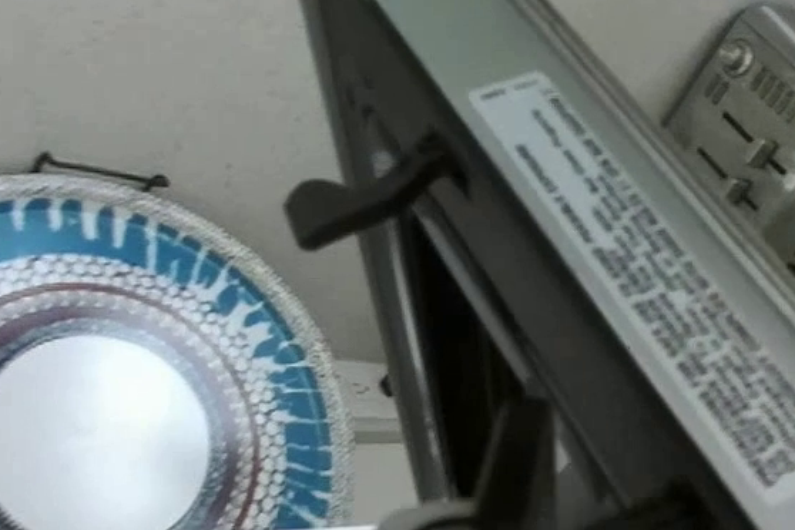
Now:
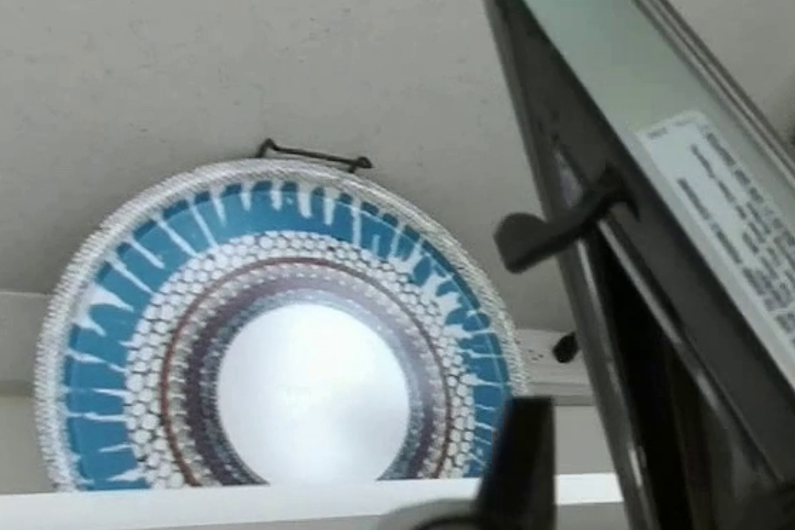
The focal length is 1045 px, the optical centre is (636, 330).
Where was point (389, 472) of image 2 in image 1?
[184, 521]
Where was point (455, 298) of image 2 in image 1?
[265, 329]
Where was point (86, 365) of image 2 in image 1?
out of view
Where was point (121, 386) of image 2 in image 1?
out of view
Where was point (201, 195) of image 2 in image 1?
out of view
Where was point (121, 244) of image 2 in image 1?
out of view
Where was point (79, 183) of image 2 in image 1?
out of view
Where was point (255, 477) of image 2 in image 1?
out of view
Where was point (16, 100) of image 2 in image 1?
out of view
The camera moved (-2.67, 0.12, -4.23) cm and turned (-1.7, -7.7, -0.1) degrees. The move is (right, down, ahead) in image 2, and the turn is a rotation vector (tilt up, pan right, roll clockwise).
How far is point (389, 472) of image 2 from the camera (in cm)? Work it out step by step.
In image 1: (184, 521)
Lens distortion: small
Without the rotation = (184, 521) rotated by (1.7, 7.7, 0.1) degrees = (344, 480)
Shift in x = 344 − 389 = -45 px
Pixels from centre = 344 − 636 = -292 px
Depth = (focal length × move right − pixels from centre × move ahead) ÷ shift = (1045 × (-2.67) − (-292) × (-4.23)) ÷ (-45) = (-2790.15 − 1235.16) ÷ (-45) = -4025.31 ÷ (-45) = 89.5 cm
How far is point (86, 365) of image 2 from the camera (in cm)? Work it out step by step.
In image 1: out of view, so can't triangulate
Depth ≈ 77.7 cm
